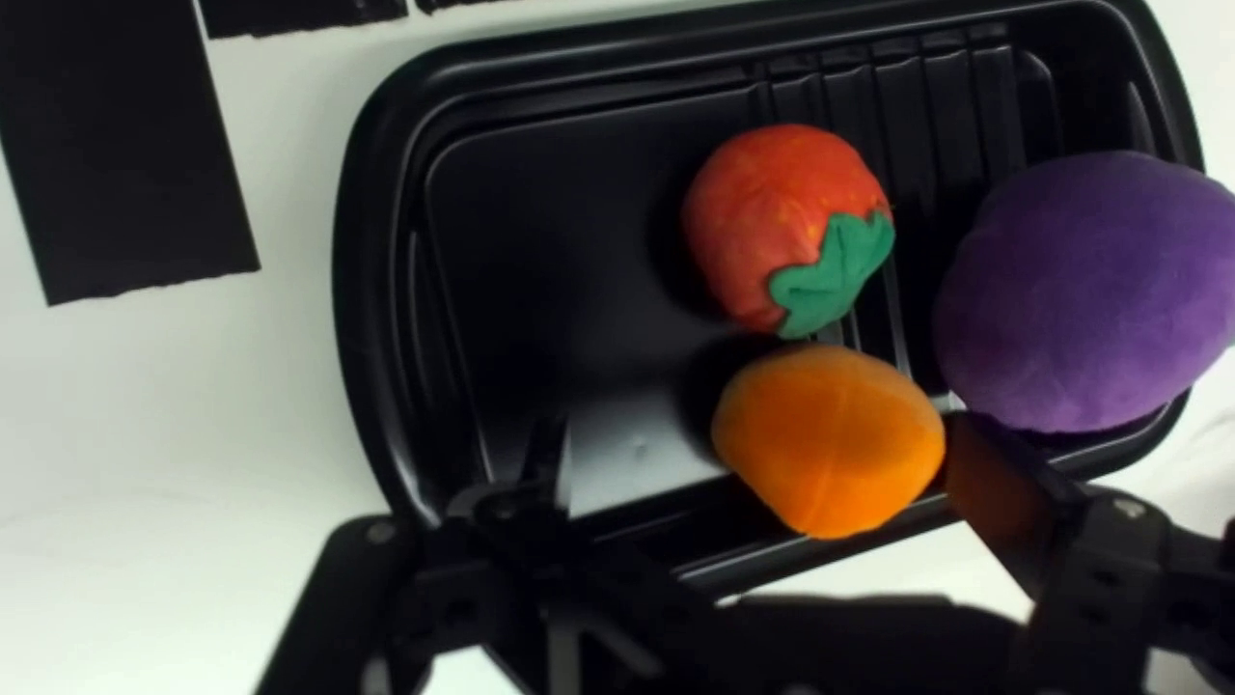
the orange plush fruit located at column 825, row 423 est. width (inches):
2.1
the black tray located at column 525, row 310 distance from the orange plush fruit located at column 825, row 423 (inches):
3.5
